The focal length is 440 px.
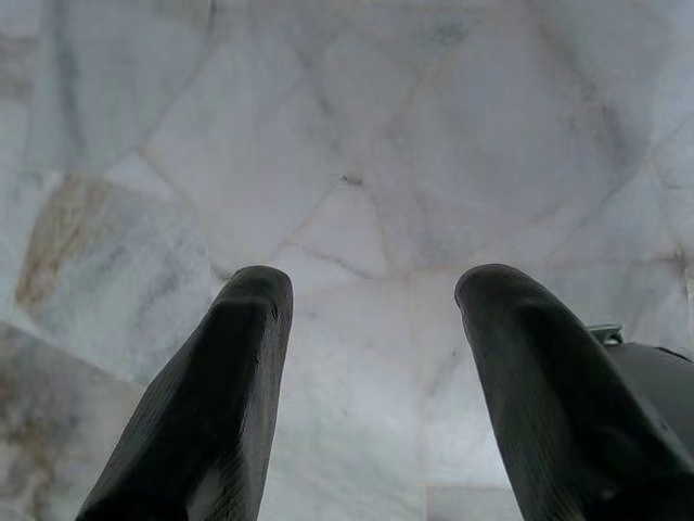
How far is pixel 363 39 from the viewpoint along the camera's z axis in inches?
27.61

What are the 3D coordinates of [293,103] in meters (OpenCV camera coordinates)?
(-0.096, -0.259, 0.731)

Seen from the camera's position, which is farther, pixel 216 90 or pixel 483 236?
pixel 216 90

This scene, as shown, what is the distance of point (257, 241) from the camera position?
0.734 m

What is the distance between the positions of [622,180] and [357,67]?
42.8 centimetres

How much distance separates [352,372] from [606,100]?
544mm

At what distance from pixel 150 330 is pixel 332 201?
403 millimetres

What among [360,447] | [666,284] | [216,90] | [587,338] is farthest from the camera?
[216,90]

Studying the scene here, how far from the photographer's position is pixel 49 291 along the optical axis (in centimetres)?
83.5

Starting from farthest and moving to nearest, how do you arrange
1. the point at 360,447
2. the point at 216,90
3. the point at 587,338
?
the point at 216,90, the point at 360,447, the point at 587,338

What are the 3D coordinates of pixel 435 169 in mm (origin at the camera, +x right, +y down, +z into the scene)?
(127, -136, 668)

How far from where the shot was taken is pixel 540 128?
2.097 ft

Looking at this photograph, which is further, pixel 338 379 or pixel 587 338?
pixel 338 379

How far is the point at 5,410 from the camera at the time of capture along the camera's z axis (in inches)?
33.75

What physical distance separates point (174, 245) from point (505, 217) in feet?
1.826

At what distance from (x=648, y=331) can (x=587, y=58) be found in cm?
39.6

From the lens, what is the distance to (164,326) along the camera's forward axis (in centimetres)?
77.7

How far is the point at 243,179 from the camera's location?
74.9cm

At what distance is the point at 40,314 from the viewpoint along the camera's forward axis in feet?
2.753

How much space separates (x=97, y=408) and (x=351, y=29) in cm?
81.1

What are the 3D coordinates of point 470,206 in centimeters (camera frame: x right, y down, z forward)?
(17.6, -7.9, 65.6)

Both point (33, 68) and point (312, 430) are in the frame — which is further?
point (33, 68)

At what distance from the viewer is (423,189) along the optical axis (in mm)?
671
